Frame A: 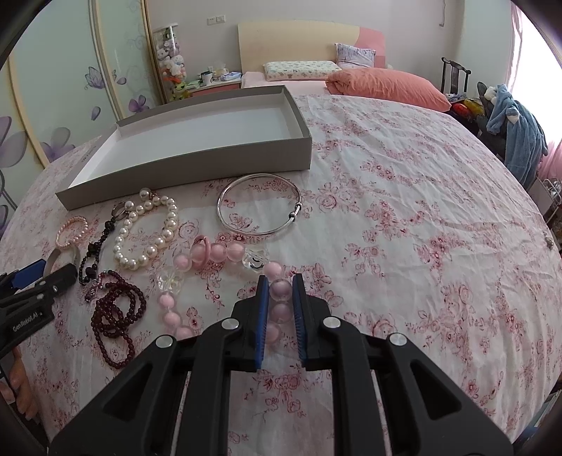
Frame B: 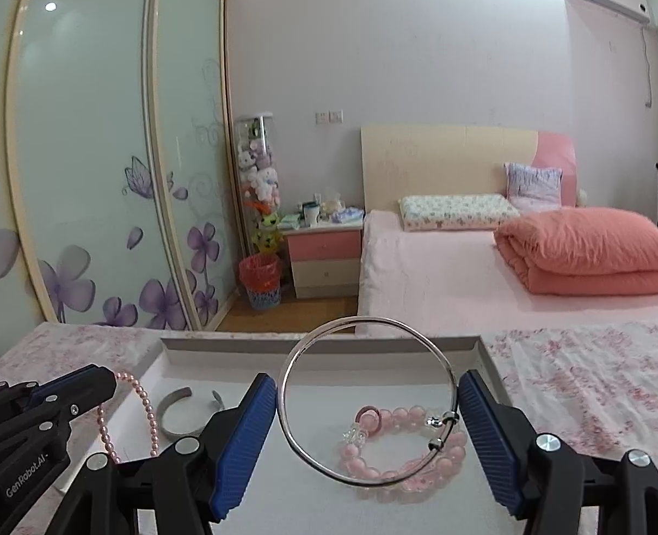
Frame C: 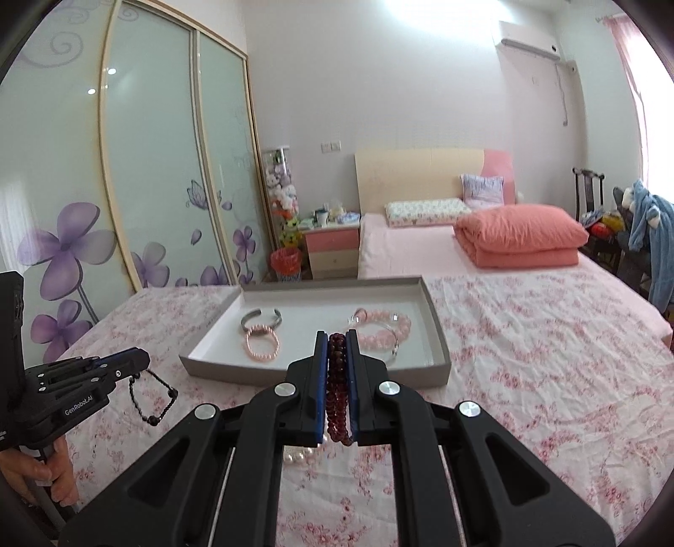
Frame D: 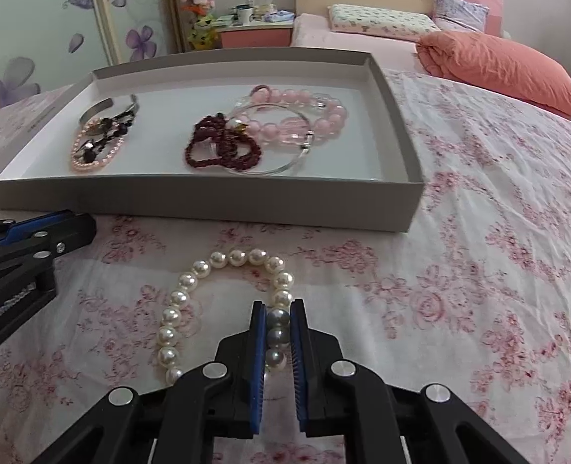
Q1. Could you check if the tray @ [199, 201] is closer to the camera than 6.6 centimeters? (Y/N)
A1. N

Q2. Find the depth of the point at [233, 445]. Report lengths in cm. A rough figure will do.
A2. 9 centimeters

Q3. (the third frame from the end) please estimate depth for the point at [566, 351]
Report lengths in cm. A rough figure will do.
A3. 28 centimeters

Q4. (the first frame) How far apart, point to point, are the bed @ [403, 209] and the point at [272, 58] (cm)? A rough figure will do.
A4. 216 centimeters

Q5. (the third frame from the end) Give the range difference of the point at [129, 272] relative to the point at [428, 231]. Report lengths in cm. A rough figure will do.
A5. -44 centimeters

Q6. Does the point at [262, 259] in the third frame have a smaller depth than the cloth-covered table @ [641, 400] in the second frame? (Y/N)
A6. N

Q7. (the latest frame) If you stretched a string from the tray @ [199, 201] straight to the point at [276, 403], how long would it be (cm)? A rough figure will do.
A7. 10 centimeters

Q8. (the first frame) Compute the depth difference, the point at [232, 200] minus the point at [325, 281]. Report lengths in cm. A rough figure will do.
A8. 5 centimeters

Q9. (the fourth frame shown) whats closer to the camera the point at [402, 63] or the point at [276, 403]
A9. The point at [276, 403]

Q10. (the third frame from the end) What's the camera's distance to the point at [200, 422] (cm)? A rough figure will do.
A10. 25 centimeters

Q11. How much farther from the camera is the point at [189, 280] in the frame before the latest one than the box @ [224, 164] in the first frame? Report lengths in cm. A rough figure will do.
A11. 114 centimeters

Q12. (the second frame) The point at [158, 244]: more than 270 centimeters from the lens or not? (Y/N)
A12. N

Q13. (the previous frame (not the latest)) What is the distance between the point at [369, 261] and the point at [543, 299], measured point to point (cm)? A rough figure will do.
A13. 106 centimeters

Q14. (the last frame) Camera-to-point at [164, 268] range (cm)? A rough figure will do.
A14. 15 centimeters

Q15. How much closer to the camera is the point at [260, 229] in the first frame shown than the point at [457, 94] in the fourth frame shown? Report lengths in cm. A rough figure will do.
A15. 12 centimeters

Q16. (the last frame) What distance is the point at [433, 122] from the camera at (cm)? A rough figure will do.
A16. 24 centimeters

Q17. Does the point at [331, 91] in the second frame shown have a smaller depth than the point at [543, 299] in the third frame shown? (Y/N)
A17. N

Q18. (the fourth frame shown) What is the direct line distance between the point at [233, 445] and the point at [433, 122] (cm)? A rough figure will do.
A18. 27 centimeters

